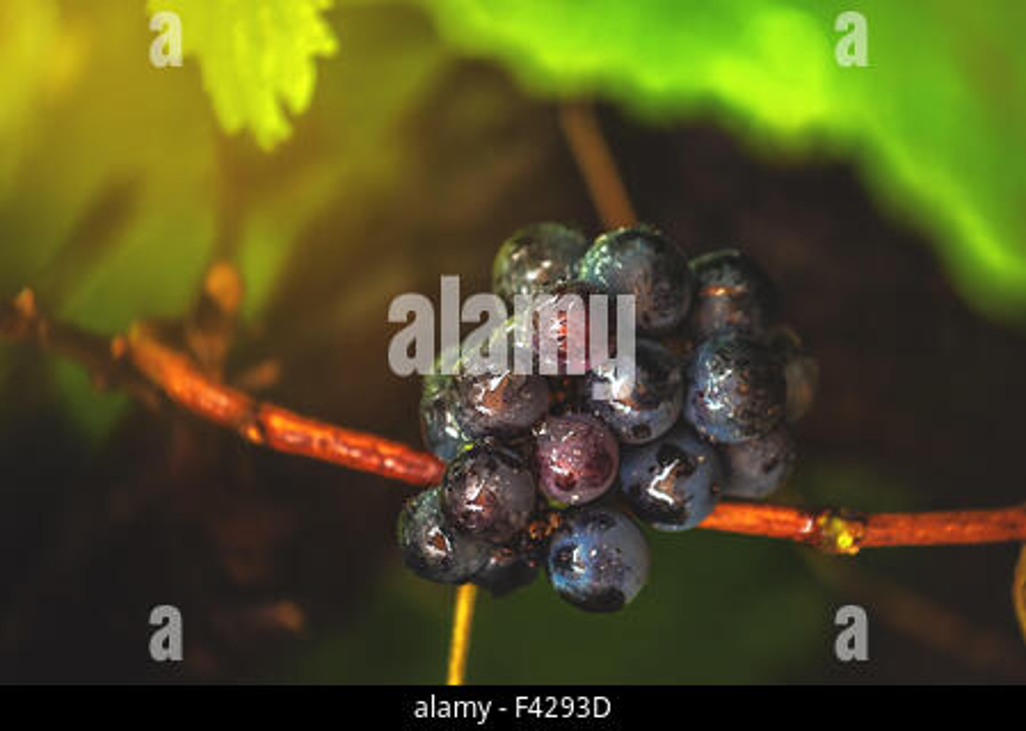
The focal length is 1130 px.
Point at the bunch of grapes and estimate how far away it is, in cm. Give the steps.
Pixel: (608, 421)
Opposite edges: (426, 576), (768, 284)
Apparent size = sqrt((768 - 426)**2 + (576 - 284)**2) = 450 px
Real size ~ 5.8 cm
Distance from the camera = focal length * real size / apparent size = 1130 * 5.8 / 450 = 14.6 cm
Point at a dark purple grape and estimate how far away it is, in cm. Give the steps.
Pixel: (643, 275)
Opposite edges: (597, 241), (686, 311)
Apparent size = sqrt((686 - 597)**2 + (311 - 241)**2) = 113 px
Real size ~ 1.5 cm
Distance from the camera = focal length * real size / apparent size = 1130 * 1.5 / 113 = 15.0 cm
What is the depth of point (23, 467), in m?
0.204
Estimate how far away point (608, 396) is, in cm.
14.2
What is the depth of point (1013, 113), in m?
0.191
